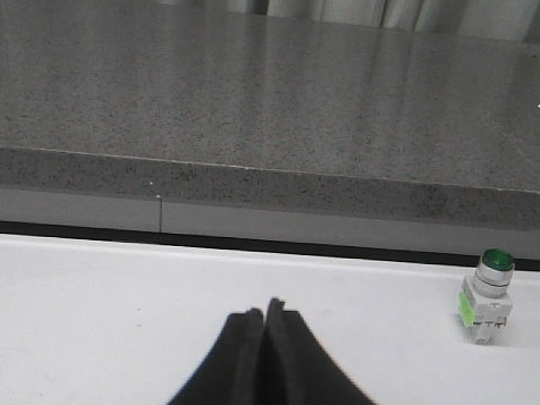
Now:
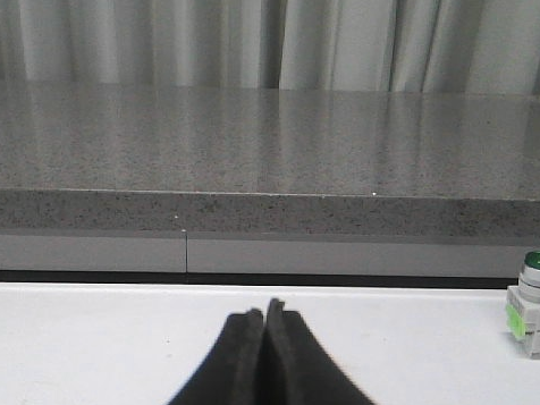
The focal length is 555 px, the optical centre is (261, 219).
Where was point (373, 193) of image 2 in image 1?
[348, 172]
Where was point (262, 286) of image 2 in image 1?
[234, 250]
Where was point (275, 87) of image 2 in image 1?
[262, 13]
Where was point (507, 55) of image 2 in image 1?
out of view
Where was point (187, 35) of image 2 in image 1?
out of view
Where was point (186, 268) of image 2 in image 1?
[159, 229]
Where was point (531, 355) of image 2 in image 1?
[476, 341]
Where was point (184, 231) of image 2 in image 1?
[158, 197]
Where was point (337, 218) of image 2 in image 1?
[310, 194]
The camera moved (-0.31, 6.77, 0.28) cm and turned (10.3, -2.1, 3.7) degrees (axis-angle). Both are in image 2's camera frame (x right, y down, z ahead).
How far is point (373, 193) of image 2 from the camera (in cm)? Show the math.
Match in image 1: (348, 172)
Lens distortion: small
With the camera's turn undone = (348, 172) rotated by (-10.3, 2.1, -3.7) degrees = (369, 266)
Disparity in y = 266 - 193 = 73 px
Pixels from centre = 266 - 219 = 47 px
Depth = (focal length * move down - pixels from centre * move ahead) / disparity = (555 * 6.77 - 47 * 0.28) / 73 = (3757.35 - 13.16) / 73 = 3744.19 / 73 = 51.3 cm
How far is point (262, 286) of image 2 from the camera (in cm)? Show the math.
Match in image 1: (234, 250)
Lens distortion: small
With the camera's turn undone = (234, 250) rotated by (-10.3, 2.1, -3.7) degrees = (259, 353)
Disparity in y = 353 - 286 = 67 px
Pixels from centre = 353 - 219 = 134 px
Depth = (focal length * move down - pixels from centre * move ahead) / disparity = (555 * 6.77 - 134 * 0.28) / 67 = (3757.35 - 37.52) / 67 = 3719.83 / 67 = 55.5 cm
